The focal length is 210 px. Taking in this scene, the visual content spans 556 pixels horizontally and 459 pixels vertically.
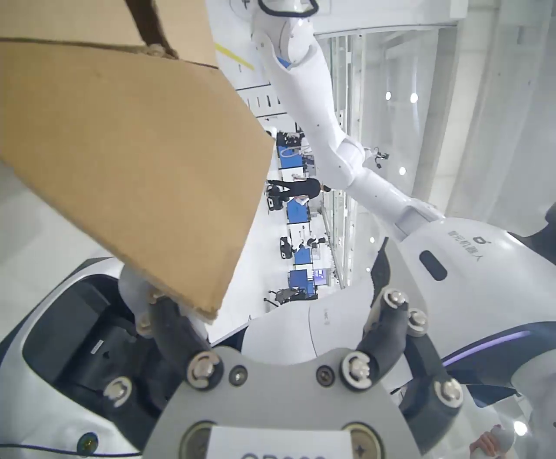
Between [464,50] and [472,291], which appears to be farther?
[464,50]

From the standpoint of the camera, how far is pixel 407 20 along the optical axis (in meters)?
3.523

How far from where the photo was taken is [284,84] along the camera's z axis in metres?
0.391

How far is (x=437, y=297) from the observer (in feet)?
1.044

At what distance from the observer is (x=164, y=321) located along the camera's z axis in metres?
0.071

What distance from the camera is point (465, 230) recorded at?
13.80 inches

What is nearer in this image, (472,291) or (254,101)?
(472,291)

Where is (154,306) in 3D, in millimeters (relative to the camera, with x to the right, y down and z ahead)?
(-48, 29, 76)

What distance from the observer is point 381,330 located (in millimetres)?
70

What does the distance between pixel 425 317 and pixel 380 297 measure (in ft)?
0.057

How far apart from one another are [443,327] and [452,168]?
5.714 m

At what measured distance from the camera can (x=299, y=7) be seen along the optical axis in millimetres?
303

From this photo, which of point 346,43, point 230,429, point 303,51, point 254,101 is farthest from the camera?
point 346,43

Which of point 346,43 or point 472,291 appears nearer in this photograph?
point 472,291

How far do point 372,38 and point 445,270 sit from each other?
6928 mm

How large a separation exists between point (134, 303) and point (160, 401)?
0.120ft

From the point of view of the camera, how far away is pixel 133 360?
2.85 inches

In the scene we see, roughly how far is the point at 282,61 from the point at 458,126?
5.340 metres

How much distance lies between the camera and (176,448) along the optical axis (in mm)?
46

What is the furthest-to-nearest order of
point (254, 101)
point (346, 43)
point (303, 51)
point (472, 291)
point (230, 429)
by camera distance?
1. point (346, 43)
2. point (254, 101)
3. point (303, 51)
4. point (472, 291)
5. point (230, 429)

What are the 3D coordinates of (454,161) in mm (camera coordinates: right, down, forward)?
(3761, -1494, 4393)

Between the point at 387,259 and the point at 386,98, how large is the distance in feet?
23.287

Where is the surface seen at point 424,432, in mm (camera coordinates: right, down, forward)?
(39, 56, 52)
